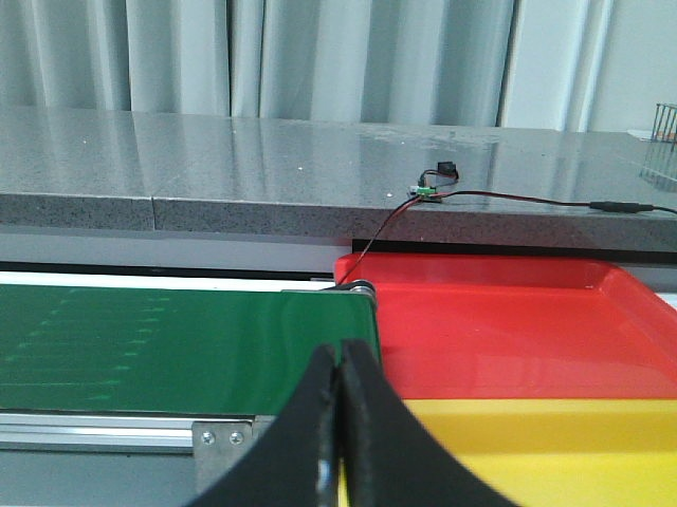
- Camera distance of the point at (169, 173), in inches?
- That's 26.1in.
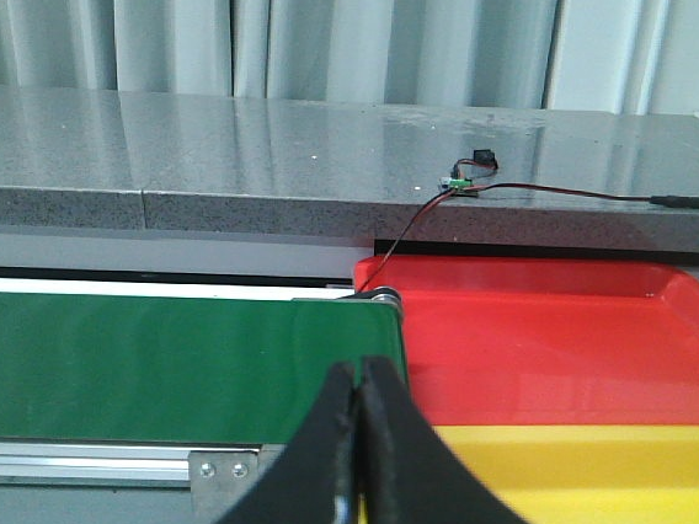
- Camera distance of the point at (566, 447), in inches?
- That's 14.2in.
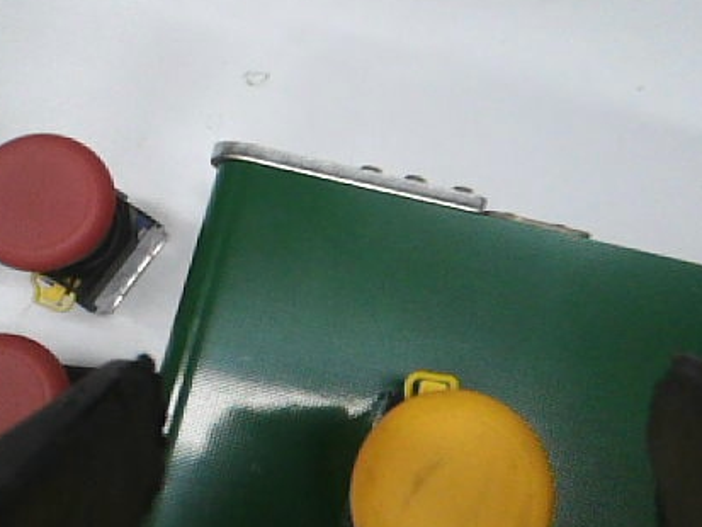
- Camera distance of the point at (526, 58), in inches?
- That's 12.7in.
